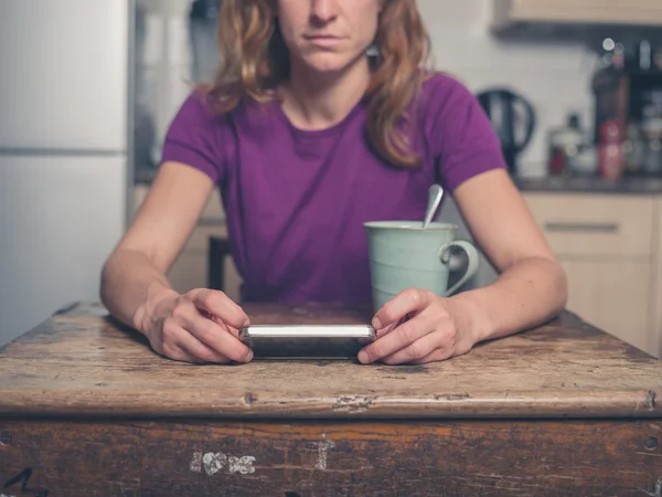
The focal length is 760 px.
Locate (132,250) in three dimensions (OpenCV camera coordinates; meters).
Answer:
(-0.29, 0.00, 1.10)

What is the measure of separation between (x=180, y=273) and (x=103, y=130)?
1.60 ft

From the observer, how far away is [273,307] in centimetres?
103

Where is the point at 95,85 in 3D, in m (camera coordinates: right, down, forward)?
(-0.69, -0.48, 2.23)

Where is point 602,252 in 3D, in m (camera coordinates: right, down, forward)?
(0.86, 0.01, 2.40)

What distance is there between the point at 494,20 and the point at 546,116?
421 millimetres

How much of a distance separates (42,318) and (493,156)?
1.58m

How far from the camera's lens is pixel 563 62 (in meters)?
2.92

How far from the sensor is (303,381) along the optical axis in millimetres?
651

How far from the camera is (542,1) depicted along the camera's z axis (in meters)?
2.58

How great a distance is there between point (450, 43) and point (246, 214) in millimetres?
1810

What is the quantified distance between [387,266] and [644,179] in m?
1.89

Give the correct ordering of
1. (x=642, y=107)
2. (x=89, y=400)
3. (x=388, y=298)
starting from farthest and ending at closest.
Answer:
(x=642, y=107) > (x=388, y=298) > (x=89, y=400)

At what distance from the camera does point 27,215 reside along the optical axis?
224 centimetres

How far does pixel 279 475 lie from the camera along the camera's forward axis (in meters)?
0.62

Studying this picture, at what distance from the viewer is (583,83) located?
9.63 feet

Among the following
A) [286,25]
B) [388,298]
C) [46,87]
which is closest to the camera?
[388,298]

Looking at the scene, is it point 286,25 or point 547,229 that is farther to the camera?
point 547,229

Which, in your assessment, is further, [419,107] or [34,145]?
[34,145]

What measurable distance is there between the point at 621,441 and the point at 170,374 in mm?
395

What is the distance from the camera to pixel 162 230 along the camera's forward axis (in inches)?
45.5

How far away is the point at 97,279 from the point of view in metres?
2.27

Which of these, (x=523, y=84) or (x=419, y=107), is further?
(x=523, y=84)
